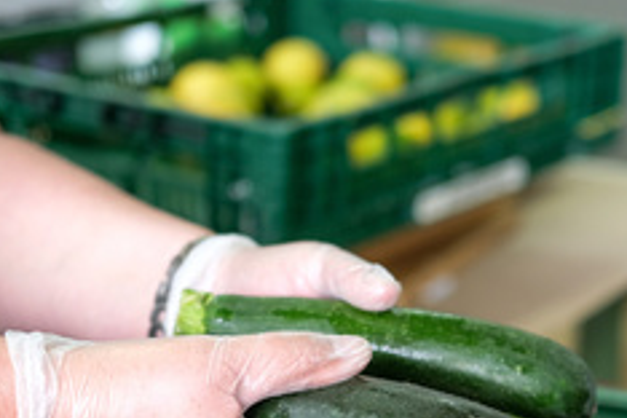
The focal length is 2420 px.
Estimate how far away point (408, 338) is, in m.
1.255
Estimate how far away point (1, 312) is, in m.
1.422
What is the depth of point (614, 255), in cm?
222.5
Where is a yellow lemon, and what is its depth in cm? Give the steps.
Position in the image: (207, 89)
Edges: (172, 79), (253, 111)
Size in the image = √((253 - 172)² + (111 - 79)²) = 87 px
Real size ≈ 7.5 cm
Depth = focal length × real size / size in the image = 2420 × 7.5 / 87 = 208.6 cm
